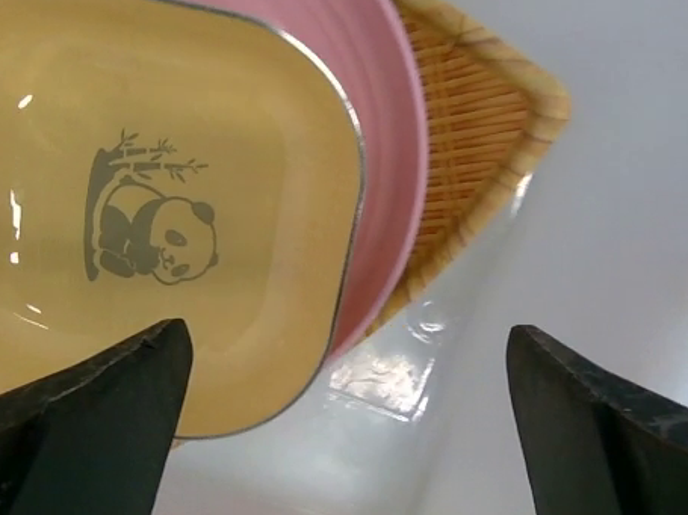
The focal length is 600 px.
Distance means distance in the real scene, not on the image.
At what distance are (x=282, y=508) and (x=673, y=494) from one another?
0.865ft

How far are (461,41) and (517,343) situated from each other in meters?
0.125

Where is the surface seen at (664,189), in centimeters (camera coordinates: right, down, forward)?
(15.5, -3.3, 28.0)

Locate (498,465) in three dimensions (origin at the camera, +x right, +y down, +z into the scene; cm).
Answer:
(7.8, 10.6, 29.6)

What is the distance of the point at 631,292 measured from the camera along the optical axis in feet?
0.941

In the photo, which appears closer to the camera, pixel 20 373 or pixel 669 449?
pixel 669 449

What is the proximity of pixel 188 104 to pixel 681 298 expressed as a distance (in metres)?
0.246

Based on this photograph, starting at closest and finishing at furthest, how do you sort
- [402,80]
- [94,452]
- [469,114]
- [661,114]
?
[94,452] < [402,80] < [469,114] < [661,114]

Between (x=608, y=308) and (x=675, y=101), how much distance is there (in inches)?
4.07

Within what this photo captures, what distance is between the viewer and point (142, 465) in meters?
0.122

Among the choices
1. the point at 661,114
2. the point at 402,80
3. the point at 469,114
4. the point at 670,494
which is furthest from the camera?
the point at 661,114

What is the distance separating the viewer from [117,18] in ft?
0.604

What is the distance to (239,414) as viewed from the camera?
0.698ft

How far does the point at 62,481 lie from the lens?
0.300 feet

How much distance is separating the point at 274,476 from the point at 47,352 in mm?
134

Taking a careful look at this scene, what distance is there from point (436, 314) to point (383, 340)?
29 mm

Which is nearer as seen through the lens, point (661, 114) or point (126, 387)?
point (126, 387)

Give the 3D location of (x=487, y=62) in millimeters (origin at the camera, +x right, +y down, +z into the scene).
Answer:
(52, -70, 212)

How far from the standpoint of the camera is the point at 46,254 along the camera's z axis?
0.705 ft

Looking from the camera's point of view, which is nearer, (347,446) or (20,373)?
(20,373)

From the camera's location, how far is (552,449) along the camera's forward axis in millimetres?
111

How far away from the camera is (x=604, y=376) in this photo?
0.333 ft

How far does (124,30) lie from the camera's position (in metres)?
0.189
